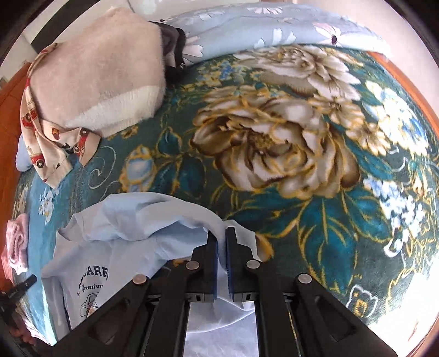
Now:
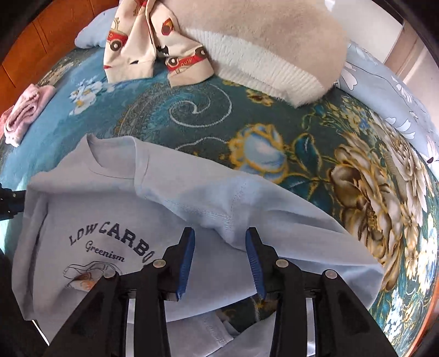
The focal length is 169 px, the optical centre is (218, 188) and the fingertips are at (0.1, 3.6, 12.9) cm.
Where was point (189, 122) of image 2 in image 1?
[98, 183]
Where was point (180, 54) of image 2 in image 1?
[75, 142]
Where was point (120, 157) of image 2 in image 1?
[77, 229]
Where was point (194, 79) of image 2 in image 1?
[92, 151]
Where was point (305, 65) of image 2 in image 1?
[139, 82]
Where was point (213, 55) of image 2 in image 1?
[91, 128]
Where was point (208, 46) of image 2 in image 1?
[84, 125]
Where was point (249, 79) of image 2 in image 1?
[119, 124]
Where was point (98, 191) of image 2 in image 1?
[74, 255]
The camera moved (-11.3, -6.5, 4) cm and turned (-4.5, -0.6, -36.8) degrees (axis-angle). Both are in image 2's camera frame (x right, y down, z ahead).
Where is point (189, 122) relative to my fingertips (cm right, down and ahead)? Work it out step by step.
Same point in image 1: (98, 183)
Lens distortion: too large to triangulate
Estimated depth ≈ 18.5 cm
Right of the camera ≈ -3.5 cm
Down from the camera ≈ -7.7 cm
From the fingertips = (right, down, depth) − fingertips = (-3.5, -7.7, 18.5) − (0.1, 3.6, 12.9) = (-3.6, -11.3, 5.6) cm
Would closing now pinch that exact spot? no
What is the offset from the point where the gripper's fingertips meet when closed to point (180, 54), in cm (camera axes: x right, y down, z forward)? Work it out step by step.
Same point in image 1: (75, 142)
Lens distortion: too large to triangulate
Estimated depth ≈ 19.2 cm
Right of the camera ≈ -5.8 cm
Down from the camera ≈ -20.4 cm
From the fingertips = (right, down, depth) − fingertips = (-5.8, -20.4, 19.2) − (0.1, 3.6, 12.9) = (-5.9, -24.0, 6.3) cm
Would closing now pinch that exact spot? no
